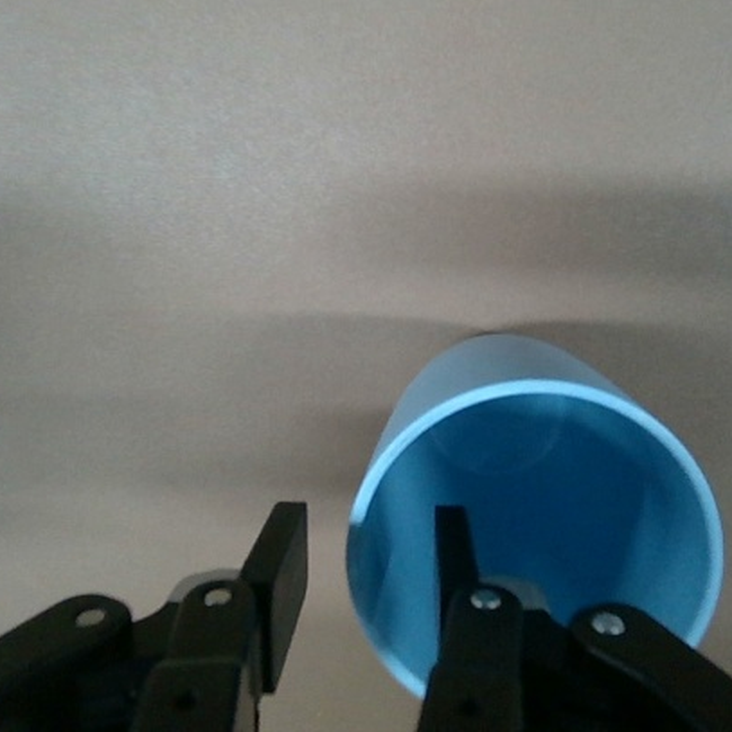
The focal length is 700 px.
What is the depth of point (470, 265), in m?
0.238
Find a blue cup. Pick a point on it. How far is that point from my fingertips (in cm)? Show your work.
Where the fingertips would meet: at (368, 571), depth ≈ 16.4 cm
Blue cup: at (583, 497), depth ≈ 21.3 cm
Forward = object depth - fingertip depth = 21.3 - 16.4 = 4.9 cm
Right of the fingertips ≈ 6.3 cm
Down from the fingertips ≈ -0.4 cm
Distance = √(forward² + right² + down²) = √(4.9² + 6.3² + (-0.4)²) = 8.0 cm
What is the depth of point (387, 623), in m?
0.149
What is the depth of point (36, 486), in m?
0.258
